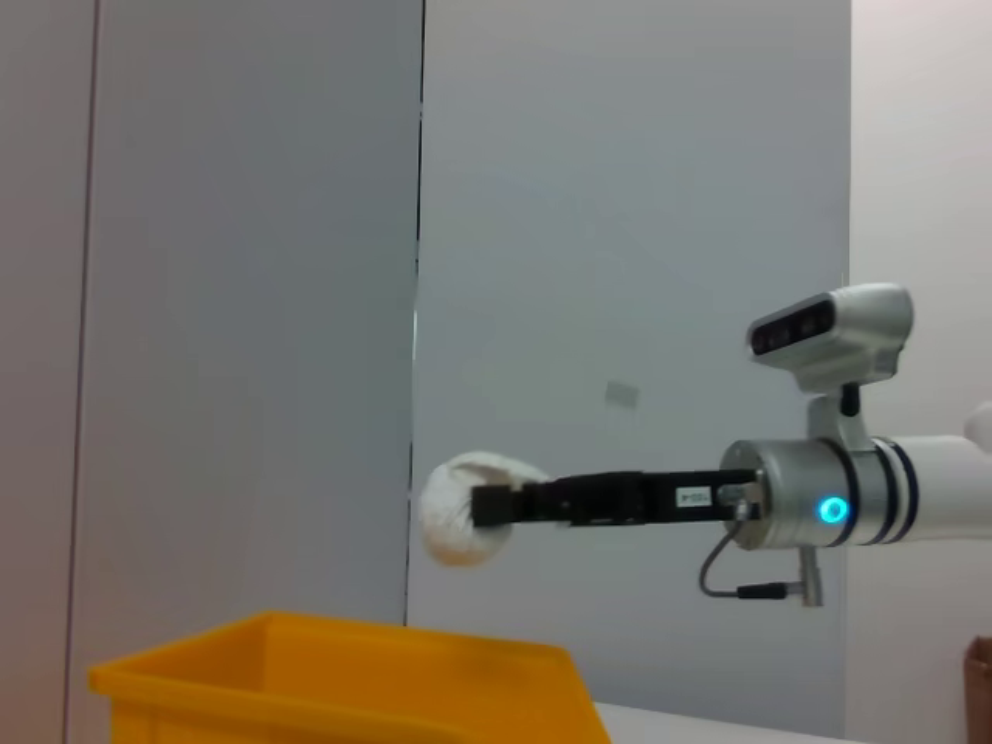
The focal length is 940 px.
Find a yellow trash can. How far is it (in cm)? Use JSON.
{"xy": [276, 678], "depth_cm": 53.8}
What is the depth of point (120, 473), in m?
0.555
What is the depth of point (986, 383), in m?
2.391
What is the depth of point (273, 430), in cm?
69.4
